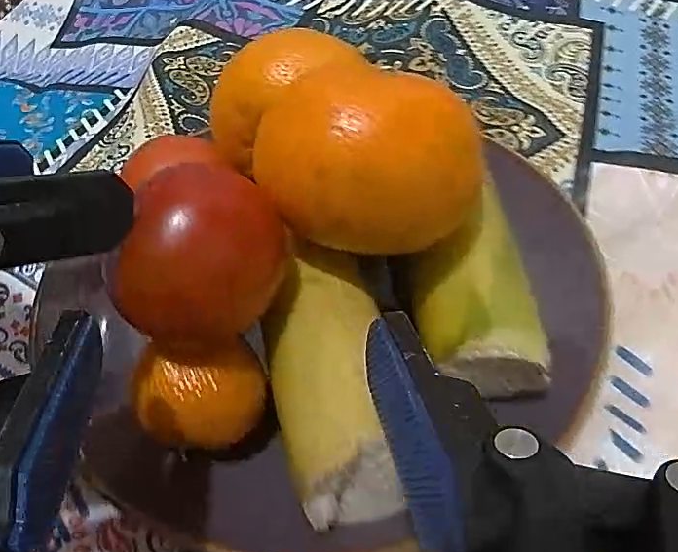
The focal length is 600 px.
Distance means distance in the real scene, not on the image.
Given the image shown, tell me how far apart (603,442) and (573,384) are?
2.1cm

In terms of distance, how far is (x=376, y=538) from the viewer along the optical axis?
0.463 ft

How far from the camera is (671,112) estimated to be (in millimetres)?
238

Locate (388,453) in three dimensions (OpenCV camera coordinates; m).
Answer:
(0.012, 0.040, 0.132)

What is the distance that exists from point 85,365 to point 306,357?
0.200 ft

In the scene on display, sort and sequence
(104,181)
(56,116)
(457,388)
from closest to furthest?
1. (457,388)
2. (104,181)
3. (56,116)

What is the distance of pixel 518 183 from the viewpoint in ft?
0.71

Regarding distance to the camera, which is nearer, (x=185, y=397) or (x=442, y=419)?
(x=442, y=419)

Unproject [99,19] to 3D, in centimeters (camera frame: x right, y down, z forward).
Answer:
(-16.4, -17.8, 37.0)

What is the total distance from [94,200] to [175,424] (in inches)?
2.59

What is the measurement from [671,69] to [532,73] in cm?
7.6

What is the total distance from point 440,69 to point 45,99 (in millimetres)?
236

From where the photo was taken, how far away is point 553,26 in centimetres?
28.0

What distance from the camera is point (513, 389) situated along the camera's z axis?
0.16 metres

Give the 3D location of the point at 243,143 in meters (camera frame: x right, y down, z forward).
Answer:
(-0.033, -0.045, 0.203)

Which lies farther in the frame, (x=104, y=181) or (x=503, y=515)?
(x=104, y=181)

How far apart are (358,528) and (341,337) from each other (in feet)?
0.16

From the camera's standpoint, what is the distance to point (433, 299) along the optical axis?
171mm

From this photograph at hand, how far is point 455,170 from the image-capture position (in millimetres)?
149

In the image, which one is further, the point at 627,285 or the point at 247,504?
the point at 627,285

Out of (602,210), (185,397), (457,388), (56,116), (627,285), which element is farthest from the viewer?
(56,116)

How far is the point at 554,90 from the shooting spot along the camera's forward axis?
25.9 cm

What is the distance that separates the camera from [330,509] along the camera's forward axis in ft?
0.45
